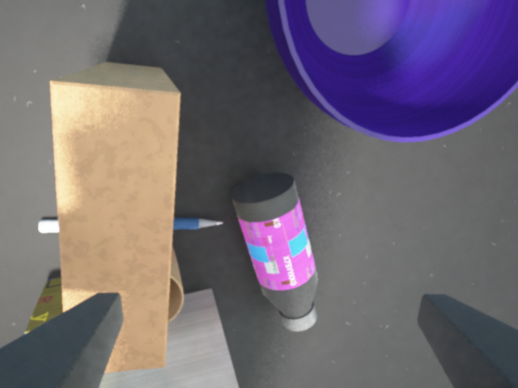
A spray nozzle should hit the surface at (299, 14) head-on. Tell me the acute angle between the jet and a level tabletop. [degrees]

54°

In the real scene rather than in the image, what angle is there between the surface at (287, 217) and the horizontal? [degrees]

19°

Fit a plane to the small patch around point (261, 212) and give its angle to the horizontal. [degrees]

23°

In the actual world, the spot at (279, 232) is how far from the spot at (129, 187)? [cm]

15.7 cm

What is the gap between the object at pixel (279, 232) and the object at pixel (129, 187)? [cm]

5.1 cm

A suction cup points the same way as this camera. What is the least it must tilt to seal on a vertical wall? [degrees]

64°

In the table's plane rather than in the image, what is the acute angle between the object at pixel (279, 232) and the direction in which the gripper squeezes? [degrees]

73°

